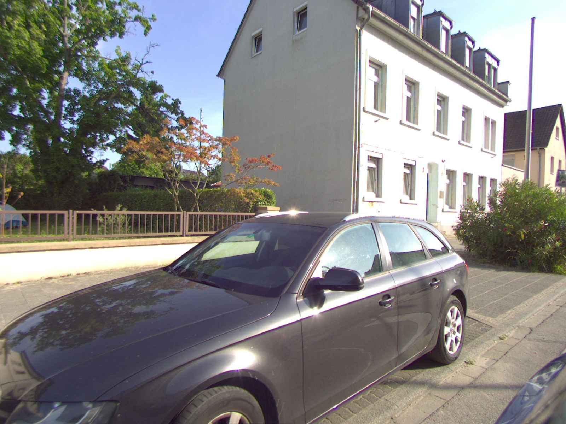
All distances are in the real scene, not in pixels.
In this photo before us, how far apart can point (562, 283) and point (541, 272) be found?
112cm

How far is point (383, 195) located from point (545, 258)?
526 cm

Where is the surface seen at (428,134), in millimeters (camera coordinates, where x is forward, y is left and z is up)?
(15614, -6235, 3198)

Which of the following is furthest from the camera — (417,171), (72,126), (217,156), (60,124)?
(72,126)

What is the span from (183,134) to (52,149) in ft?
33.7

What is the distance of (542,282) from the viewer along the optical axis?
754 cm

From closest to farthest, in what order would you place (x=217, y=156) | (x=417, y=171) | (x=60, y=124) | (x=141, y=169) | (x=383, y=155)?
1. (x=217, y=156)
2. (x=383, y=155)
3. (x=417, y=171)
4. (x=60, y=124)
5. (x=141, y=169)

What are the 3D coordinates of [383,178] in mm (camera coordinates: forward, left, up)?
(13324, -3697, 1198)

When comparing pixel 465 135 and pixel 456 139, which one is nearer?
pixel 456 139

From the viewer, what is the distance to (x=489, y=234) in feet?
33.5

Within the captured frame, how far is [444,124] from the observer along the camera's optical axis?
1707 centimetres

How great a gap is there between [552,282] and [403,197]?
7029mm

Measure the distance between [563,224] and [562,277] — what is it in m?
2.00

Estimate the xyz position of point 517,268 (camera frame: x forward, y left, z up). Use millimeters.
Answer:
(9078, -5690, -1316)

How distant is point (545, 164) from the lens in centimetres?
2919

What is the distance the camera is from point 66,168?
15595mm

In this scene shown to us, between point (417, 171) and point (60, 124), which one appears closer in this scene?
point (417, 171)

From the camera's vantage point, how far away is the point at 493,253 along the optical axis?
1002cm

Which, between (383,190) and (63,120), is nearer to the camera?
(383,190)

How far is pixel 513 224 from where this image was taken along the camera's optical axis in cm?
957

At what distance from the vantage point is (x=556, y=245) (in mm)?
9166

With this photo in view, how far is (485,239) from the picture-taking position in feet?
34.5

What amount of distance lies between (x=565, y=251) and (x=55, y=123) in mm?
19682
